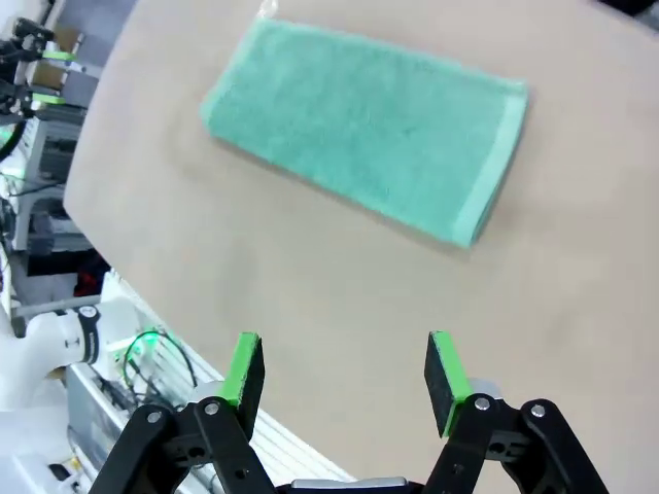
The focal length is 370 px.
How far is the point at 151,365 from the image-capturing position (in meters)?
0.739

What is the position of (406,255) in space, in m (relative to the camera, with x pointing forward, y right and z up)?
(0.351, 0.071, 0.000)

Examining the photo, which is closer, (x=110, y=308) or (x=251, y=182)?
(x=251, y=182)

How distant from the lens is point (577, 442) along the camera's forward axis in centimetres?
7.6

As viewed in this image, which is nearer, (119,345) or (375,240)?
(375,240)

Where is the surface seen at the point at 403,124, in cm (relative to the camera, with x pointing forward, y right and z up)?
(34.7, 7.1, 12.9)

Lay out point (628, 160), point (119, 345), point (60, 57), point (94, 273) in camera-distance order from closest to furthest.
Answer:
1. point (628, 160)
2. point (60, 57)
3. point (119, 345)
4. point (94, 273)

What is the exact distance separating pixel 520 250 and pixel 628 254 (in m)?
0.106

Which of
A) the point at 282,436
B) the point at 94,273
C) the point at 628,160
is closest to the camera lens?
the point at 628,160

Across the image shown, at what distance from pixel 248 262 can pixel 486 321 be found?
270 millimetres

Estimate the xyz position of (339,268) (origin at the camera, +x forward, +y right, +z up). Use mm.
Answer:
(381, 8, -13)

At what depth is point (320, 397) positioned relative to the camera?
39.5 centimetres

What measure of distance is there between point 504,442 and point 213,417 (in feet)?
0.271

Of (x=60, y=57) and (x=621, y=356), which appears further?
(x=60, y=57)

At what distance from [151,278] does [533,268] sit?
1.643ft

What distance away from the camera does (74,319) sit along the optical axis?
2.004 ft

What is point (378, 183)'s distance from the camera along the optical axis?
359 millimetres

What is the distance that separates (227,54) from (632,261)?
53.7 cm

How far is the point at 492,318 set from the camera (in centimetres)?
31.4

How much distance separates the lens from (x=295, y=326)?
0.407 meters

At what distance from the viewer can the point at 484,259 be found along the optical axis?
1.042ft

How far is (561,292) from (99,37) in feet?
9.864

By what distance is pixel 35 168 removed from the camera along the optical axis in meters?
1.223
